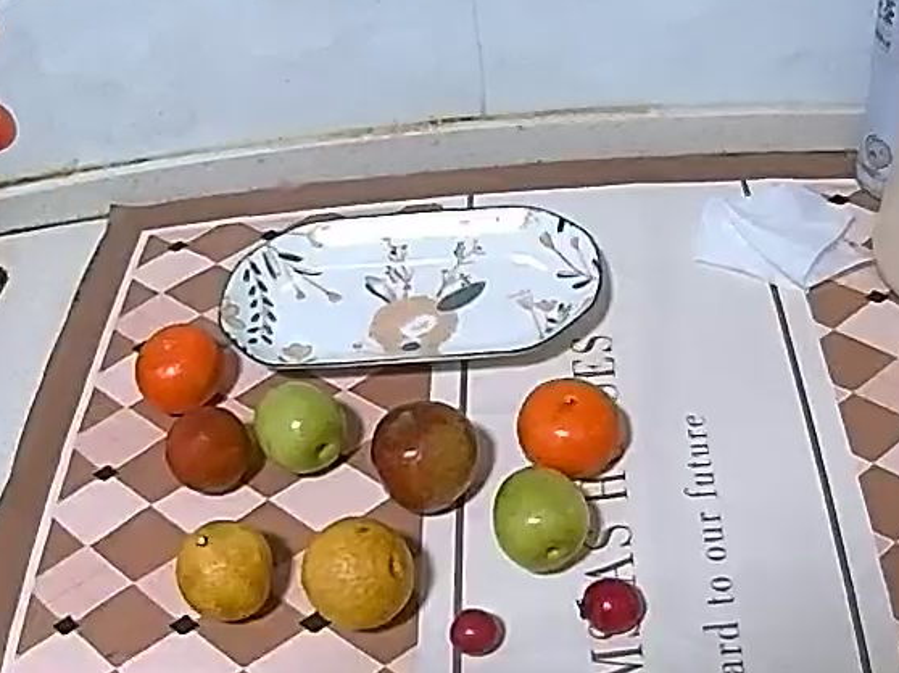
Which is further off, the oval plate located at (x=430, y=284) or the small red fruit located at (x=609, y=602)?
The oval plate.
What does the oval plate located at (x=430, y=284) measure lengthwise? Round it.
28cm.
